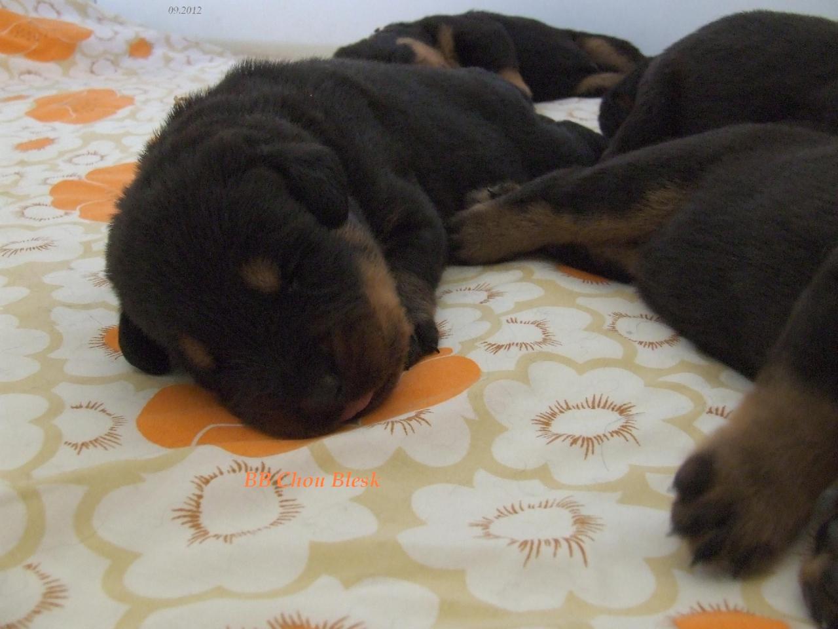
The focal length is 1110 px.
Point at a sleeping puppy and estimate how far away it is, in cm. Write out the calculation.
Position in the image: (311, 227)
Edges: (126, 358), (515, 90)
Size in pixels = √((515 − 126)² + (358 − 90)²) = 472 px
Physical size ≈ 13.1 cm
Depth = focal length × physical size ÷ size in pixels = 1110 × 13.1 ÷ 472 = 30.8 cm
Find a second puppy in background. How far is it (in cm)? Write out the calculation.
Position in the image: (505, 51)
Edges: (340, 48), (641, 61)
Size in pixels = √((641 − 340)² + (61 − 48)²) = 301 px
Physical size ≈ 21.8 cm
Depth = focal length × physical size ÷ size in pixels = 1110 × 21.8 ÷ 301 = 80.4 cm
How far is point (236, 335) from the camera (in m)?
0.283
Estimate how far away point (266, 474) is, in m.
0.266
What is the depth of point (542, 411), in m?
0.290
